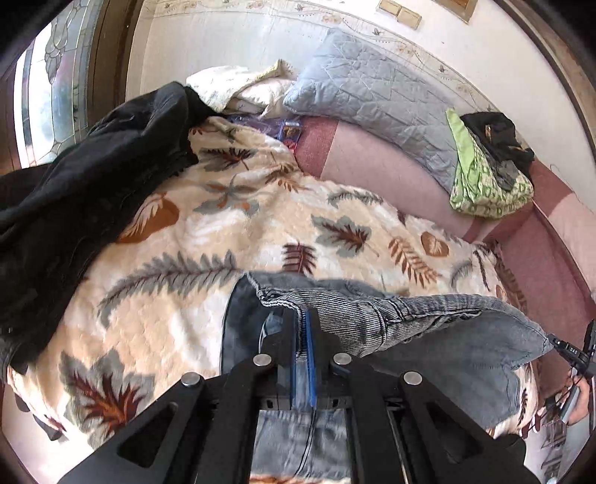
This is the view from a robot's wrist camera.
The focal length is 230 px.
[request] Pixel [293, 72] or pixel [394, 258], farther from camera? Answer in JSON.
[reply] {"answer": "pixel [293, 72]"}
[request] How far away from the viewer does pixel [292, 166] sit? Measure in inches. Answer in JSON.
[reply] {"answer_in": 23.2}
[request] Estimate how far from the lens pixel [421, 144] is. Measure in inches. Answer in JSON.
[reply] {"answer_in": 21.5}
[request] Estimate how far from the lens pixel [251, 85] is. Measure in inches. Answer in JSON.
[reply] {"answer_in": 19.8}
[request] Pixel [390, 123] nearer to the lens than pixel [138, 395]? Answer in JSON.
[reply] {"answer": false}
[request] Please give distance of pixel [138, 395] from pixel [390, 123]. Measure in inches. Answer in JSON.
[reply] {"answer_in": 30.1}
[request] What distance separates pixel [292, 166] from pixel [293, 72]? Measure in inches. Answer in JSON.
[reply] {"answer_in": 13.9}
